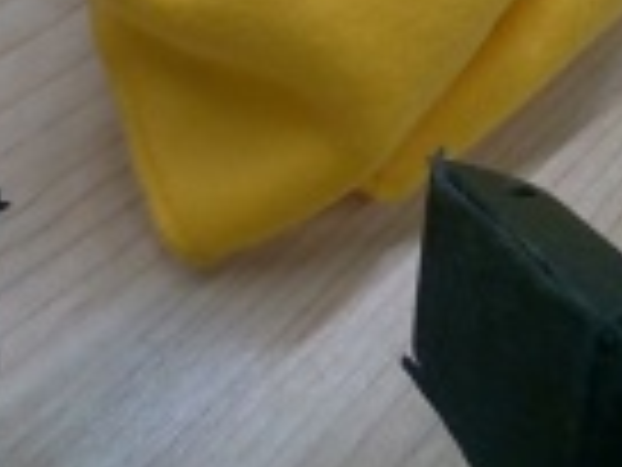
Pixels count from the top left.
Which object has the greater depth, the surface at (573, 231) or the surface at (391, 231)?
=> The surface at (391, 231) is more distant.
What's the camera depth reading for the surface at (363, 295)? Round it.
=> The camera is 15 centimetres from the surface at (363, 295).
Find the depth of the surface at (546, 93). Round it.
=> Close to 17 centimetres.
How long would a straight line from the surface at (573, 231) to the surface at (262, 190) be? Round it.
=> ~6 centimetres
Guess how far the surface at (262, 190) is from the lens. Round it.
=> 14 centimetres, roughly.
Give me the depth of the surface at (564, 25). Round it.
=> That's 15 centimetres.
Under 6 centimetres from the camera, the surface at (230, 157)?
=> No
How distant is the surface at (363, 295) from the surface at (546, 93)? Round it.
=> About 5 centimetres, straight-line.
